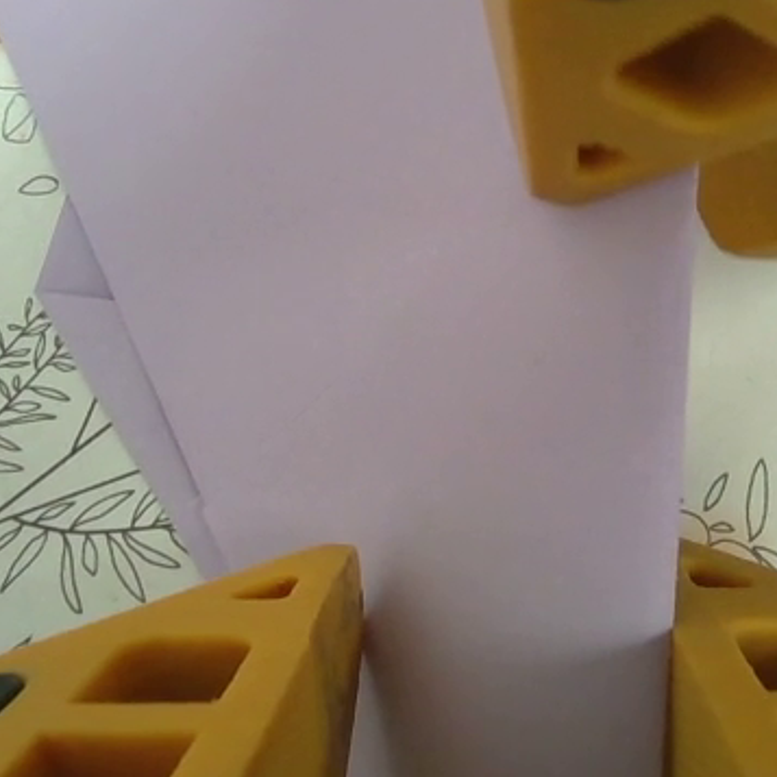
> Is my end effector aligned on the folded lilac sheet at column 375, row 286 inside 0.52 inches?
No.
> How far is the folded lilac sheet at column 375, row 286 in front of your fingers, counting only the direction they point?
1.4 centimeters.
